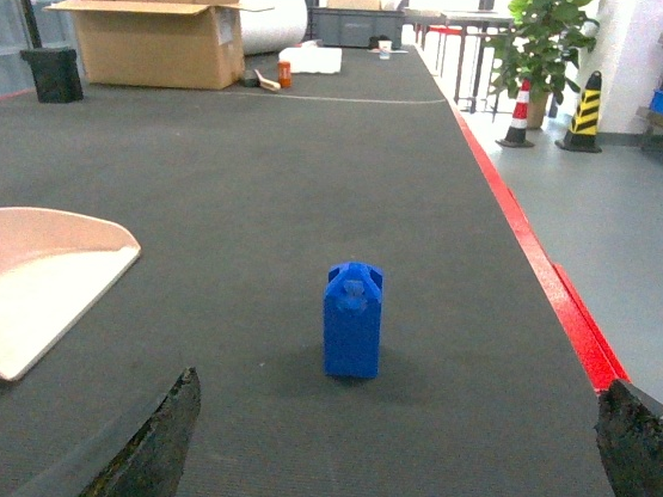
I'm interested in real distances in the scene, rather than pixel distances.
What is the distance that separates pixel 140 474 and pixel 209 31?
5.252 ft

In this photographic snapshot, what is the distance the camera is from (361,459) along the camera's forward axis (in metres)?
0.33

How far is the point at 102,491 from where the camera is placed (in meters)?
0.07

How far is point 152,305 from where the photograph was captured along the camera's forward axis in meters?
0.49

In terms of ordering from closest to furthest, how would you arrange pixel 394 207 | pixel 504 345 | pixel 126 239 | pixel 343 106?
pixel 504 345 < pixel 126 239 < pixel 394 207 < pixel 343 106

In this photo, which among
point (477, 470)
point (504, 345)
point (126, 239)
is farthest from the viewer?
point (126, 239)

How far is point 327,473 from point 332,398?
68 millimetres

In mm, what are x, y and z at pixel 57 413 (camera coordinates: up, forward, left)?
(-127, 365, 209)

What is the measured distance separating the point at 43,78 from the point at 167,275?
42.55 inches

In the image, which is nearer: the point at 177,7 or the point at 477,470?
the point at 477,470

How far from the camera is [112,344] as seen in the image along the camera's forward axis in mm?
439

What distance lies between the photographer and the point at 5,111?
4.060ft

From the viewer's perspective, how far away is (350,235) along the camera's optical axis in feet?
2.14

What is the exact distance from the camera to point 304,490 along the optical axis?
30.8 cm

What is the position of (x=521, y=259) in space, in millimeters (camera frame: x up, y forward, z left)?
(-15, 593, -239)

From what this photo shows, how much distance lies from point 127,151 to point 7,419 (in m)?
0.71

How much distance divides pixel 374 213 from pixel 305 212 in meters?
0.10

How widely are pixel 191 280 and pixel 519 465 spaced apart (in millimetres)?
378

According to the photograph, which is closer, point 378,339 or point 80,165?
point 378,339

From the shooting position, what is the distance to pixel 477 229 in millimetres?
673

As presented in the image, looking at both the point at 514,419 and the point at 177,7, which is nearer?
the point at 514,419

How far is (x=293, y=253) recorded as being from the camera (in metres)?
0.60

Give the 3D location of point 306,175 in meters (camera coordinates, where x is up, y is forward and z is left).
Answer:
(0.132, 0.869, 0.044)
